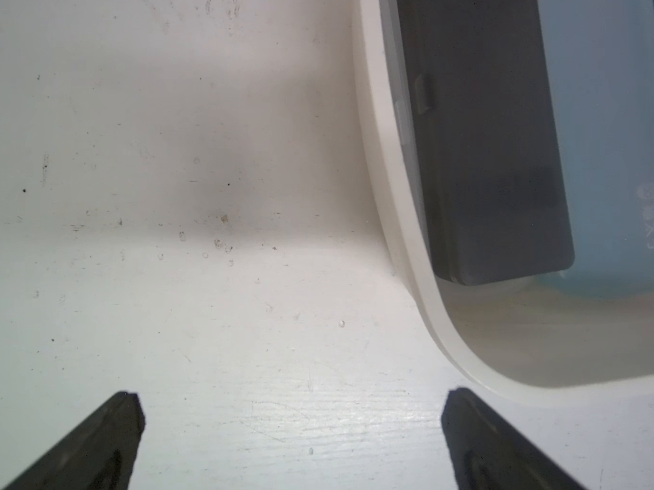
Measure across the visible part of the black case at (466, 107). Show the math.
True size ≈ 7.5 cm
Opposite edges: (413, 115), (550, 97)
Size in the image = √((550 − 413)² + (115 − 97)²) = 138 px
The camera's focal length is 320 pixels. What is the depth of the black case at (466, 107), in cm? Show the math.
Depth = focal length × true size ÷ size in the image = 320 × 7.5 ÷ 138 = 17.4 cm
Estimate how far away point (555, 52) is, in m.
0.188
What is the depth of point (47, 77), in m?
0.192
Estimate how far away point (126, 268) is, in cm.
19.3
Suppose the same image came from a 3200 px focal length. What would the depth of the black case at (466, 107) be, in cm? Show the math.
Depth = focal length × true size ÷ size in the image = 3200 × 7.5 ÷ 138 = 173.9 cm
